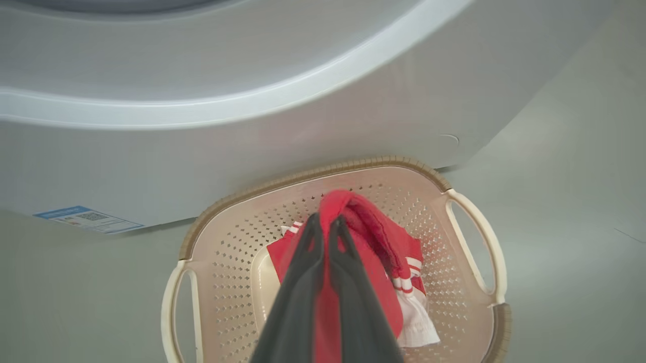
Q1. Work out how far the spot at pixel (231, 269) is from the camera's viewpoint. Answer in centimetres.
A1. Close to 28.7 cm.

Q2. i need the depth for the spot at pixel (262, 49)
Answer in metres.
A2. It's roughly 0.147 m from the lens.

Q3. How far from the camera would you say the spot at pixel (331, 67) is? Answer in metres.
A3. Approximately 0.174 m.

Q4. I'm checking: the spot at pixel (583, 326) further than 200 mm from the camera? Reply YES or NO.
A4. YES

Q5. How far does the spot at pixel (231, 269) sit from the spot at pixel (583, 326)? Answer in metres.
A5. approx 0.558 m

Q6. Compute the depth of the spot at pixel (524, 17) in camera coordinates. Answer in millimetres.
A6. About 160 mm from the camera.

